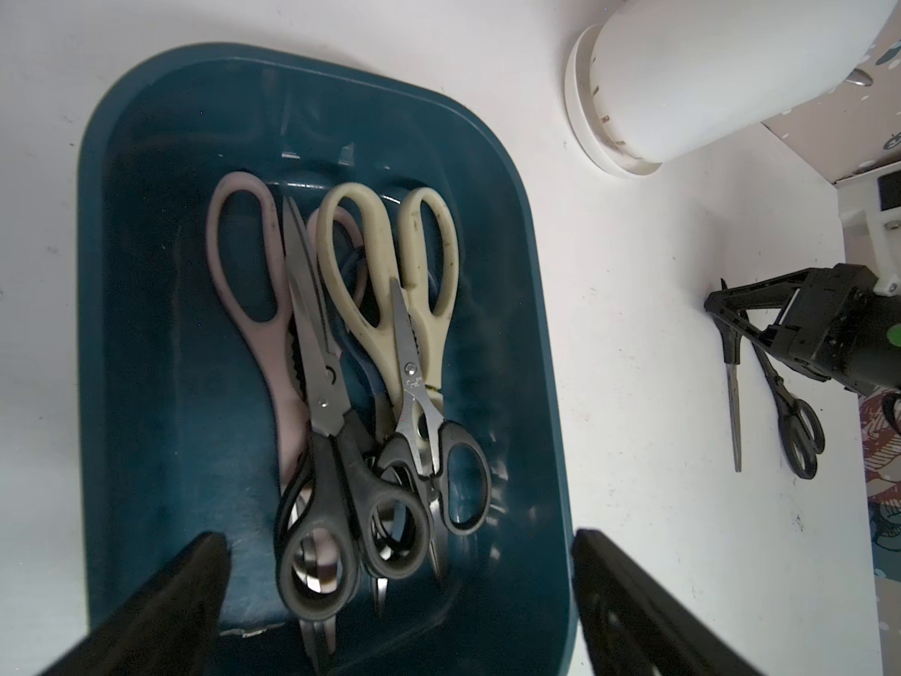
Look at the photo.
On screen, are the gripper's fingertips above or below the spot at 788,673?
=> In the picture, the gripper's fingertips are above the spot at 788,673.
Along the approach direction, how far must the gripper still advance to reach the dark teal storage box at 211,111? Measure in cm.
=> It's 9.2 centimetres.
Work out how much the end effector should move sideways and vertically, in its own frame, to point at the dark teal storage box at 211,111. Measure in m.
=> You'd move 0.068 metres left and 0.092 metres up.
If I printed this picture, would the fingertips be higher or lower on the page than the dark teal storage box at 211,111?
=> The fingertips are lower in the picture.
